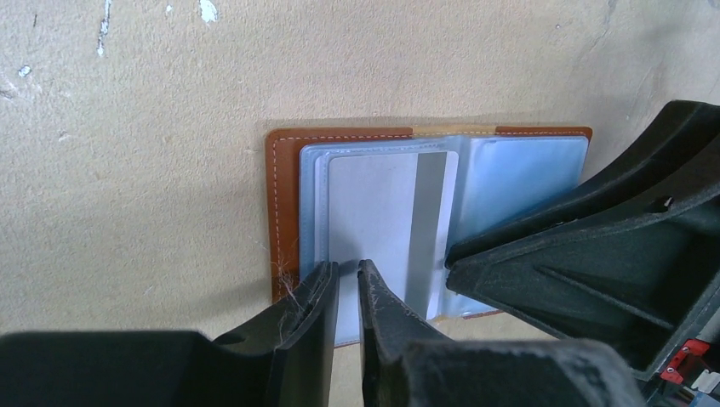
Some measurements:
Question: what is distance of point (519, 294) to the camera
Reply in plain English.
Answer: It's 14.8 cm away.

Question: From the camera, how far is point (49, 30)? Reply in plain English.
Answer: Point (49, 30) sits about 10.3 cm away.

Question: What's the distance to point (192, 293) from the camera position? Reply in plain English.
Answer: Looks like 14.1 cm.

